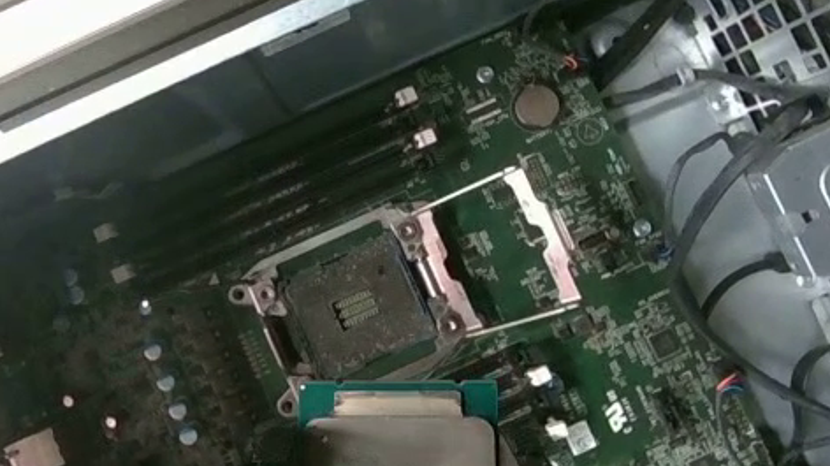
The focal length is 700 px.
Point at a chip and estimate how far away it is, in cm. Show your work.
Position in the image: (356, 303)
Edges: (303, 333), (413, 283)
Span in pixels = sqrt((413 - 303)^2 + (333 - 283)^2) = 121 px
True span: about 5.5 cm
Depth = focal length * true span / span in pixels = 700 * 5.5 / 121 = 31.8 cm
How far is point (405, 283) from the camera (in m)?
0.317
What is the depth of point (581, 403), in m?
0.315
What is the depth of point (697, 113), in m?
0.336
